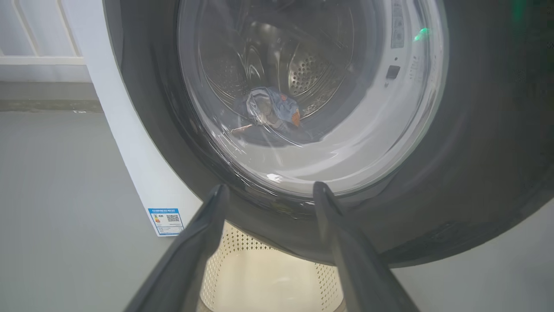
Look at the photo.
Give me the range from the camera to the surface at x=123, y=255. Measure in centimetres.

50.2

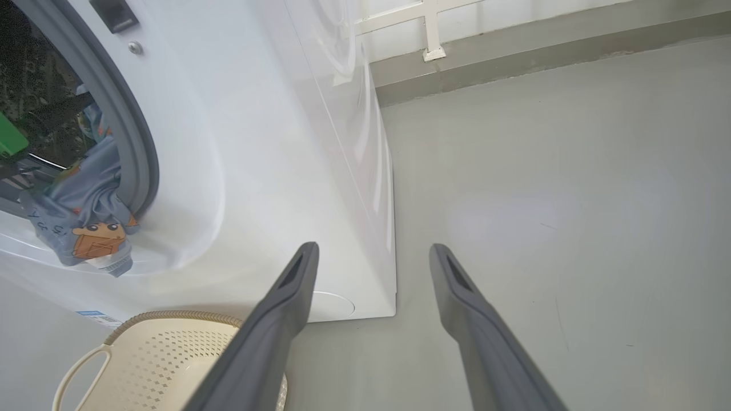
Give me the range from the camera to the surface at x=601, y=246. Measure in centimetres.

42.6

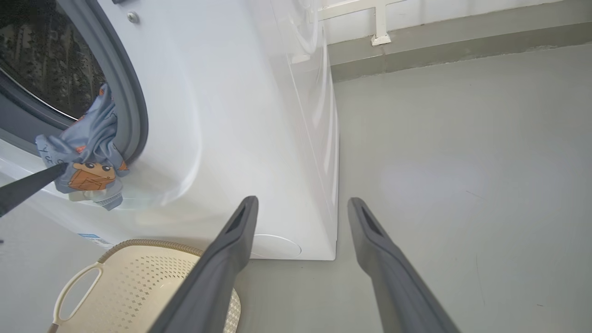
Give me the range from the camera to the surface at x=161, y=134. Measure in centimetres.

25.4

